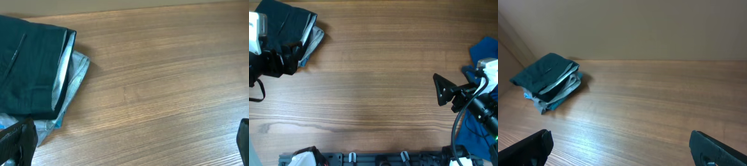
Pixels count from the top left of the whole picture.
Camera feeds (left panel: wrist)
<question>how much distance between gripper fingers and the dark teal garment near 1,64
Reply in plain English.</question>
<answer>It's 0.447 m.</answer>
